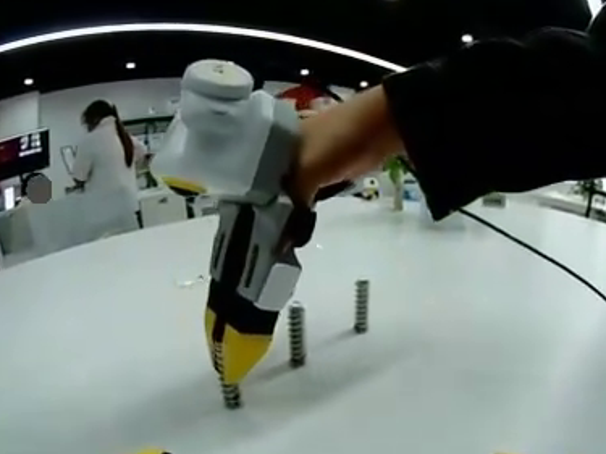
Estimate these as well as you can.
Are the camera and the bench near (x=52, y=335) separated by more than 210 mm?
Yes.
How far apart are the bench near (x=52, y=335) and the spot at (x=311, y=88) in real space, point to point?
6702 mm.
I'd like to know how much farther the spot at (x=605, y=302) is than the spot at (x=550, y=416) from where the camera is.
192 mm.
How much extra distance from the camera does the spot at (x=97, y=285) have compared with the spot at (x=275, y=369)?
246 mm.
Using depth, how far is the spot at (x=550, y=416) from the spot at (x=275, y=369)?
239 mm.
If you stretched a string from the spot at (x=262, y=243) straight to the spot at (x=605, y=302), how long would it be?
534 mm.
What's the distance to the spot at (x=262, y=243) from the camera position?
199 mm.
